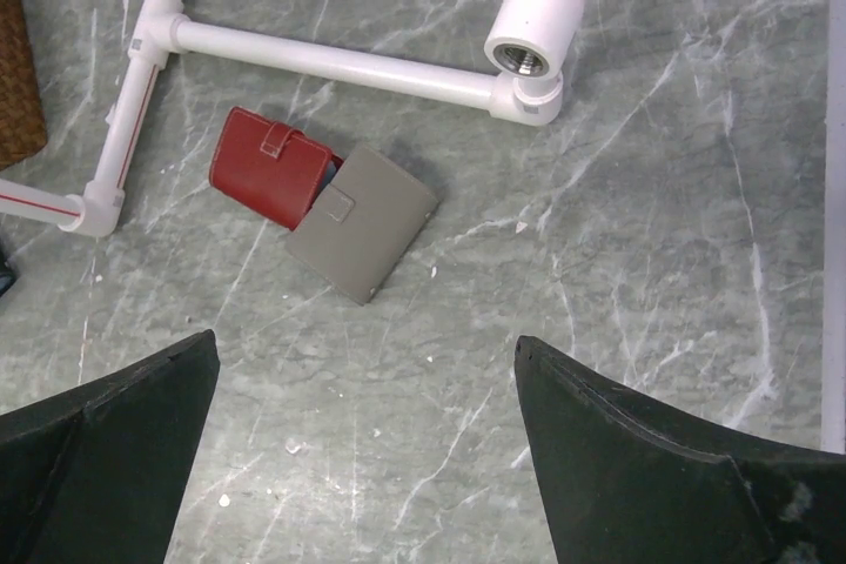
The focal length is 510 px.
how far is the red wallet at (x=272, y=165) in front of gripper along the direction its pointing
A) 259 mm B) 136 mm
-> A) 259 mm
can u tell if the red wallet at (x=272, y=165) is left or right of gripper
A) right B) left
-> B) left
How far do the fingertips need to slide left or right to match up with the grey wallet at (x=354, y=234)? [mm] A rough figure will do.
-> left by 17 mm
How far should the end effector advance along its axis to be level with the grey wallet at (x=354, y=234)?
A) 139 mm B) 196 mm
-> B) 196 mm
